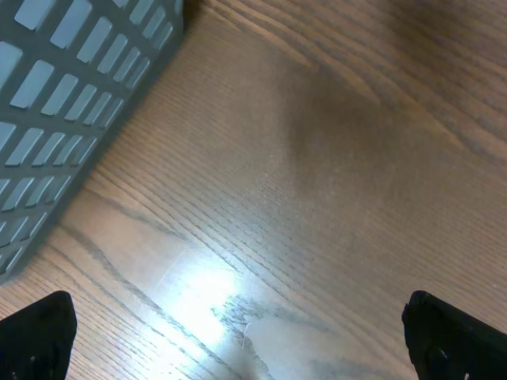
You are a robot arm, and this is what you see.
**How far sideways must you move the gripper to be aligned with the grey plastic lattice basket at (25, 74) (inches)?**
It comes to 4 inches to the left.

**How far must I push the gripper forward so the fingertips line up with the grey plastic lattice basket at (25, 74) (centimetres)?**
Roughly 10 centimetres.

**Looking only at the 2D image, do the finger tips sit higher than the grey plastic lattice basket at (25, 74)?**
No.

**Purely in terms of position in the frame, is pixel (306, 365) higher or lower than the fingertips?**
In the frame, pixel (306, 365) appears lower than the fingertips.

